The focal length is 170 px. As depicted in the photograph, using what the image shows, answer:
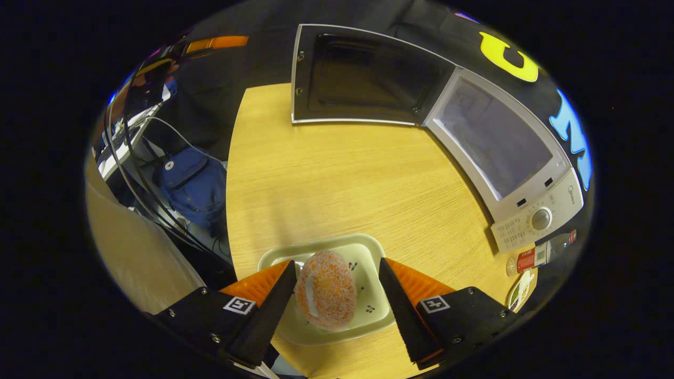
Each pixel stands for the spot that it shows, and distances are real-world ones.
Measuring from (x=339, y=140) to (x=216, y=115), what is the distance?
934 millimetres

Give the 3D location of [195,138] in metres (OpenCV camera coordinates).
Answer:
(-0.863, -0.364, 0.736)

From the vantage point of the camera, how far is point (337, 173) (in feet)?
0.899

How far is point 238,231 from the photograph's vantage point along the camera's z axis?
196 mm

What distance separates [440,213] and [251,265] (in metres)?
0.306

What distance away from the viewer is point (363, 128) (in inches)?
14.03

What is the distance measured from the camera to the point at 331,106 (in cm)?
30.5

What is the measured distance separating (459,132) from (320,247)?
452 millimetres

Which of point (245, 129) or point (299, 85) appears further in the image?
point (245, 129)

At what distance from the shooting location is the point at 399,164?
30.9 centimetres

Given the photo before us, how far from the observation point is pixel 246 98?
0.394 m

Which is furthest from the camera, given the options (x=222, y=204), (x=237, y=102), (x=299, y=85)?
(x=237, y=102)

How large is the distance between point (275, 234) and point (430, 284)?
0.608 feet

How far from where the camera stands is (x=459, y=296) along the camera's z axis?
6.1cm

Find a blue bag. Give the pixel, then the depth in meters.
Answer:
(191, 184), 0.543 meters

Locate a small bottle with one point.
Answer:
(543, 253)

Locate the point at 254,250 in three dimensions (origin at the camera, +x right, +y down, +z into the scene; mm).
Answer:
(-106, 87, 187)

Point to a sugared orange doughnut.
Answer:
[326,290]

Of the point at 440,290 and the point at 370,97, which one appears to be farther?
the point at 370,97

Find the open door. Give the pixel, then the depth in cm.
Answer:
(363, 78), 25.8 cm

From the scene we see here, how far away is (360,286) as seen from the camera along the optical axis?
18.5 cm

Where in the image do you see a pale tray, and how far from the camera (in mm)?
(368, 247), 213 mm
